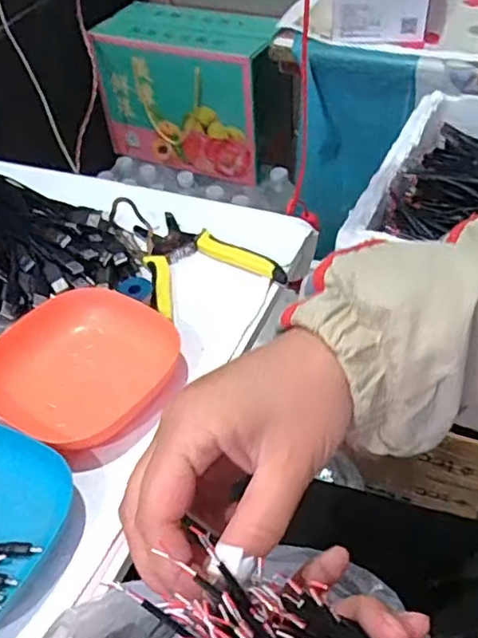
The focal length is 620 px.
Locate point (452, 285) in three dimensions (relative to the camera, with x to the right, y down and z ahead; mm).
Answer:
(89, -14, 263)

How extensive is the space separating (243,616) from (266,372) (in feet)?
0.31

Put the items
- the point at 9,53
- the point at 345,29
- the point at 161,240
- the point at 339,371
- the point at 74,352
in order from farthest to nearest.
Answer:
the point at 9,53 > the point at 345,29 > the point at 161,240 > the point at 74,352 > the point at 339,371

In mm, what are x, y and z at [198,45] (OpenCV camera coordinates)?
(-65, -438, 1024)

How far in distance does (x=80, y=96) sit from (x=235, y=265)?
25.31 inches

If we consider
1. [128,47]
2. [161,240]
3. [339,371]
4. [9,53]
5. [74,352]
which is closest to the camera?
[339,371]

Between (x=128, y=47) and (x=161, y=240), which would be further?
(x=128, y=47)

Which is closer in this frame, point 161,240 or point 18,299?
point 18,299

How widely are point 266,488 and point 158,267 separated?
0.36m

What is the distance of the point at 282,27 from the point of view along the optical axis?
85.2cm

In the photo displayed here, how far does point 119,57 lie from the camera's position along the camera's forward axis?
1.08 meters

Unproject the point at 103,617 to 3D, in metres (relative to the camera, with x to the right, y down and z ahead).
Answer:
(-0.071, 0.156, 0.317)

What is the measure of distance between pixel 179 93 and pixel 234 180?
174mm

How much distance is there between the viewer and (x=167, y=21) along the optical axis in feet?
3.60

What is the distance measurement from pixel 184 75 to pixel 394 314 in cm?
89.6

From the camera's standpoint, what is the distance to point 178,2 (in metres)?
1.16

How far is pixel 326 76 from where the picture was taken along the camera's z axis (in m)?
0.85

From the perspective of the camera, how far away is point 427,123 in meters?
0.77

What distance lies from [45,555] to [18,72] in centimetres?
78.1

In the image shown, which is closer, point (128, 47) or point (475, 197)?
point (475, 197)

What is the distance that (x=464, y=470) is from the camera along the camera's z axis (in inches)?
28.83

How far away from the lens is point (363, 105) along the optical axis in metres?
0.88

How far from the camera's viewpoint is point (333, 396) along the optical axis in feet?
0.86
